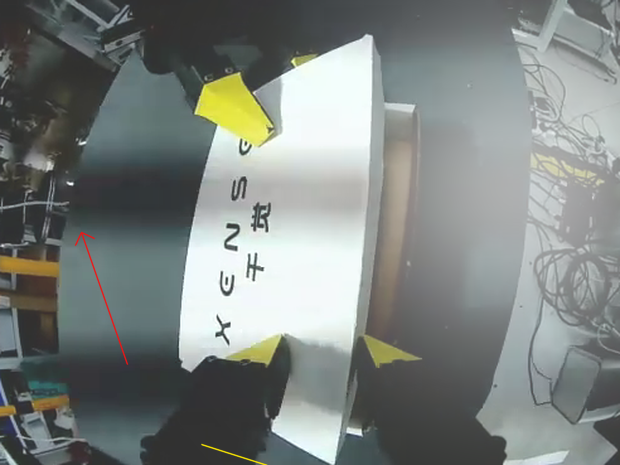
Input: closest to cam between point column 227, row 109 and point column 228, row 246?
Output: point column 227, row 109
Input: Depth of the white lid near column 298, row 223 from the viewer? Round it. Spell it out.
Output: twelve centimetres
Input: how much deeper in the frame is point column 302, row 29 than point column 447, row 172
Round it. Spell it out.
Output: six centimetres
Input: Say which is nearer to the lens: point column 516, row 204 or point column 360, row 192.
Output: point column 360, row 192
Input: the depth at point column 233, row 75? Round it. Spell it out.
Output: ten centimetres
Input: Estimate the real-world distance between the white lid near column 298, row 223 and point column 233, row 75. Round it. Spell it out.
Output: eight centimetres
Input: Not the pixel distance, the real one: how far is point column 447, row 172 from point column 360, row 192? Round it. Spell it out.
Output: ten centimetres
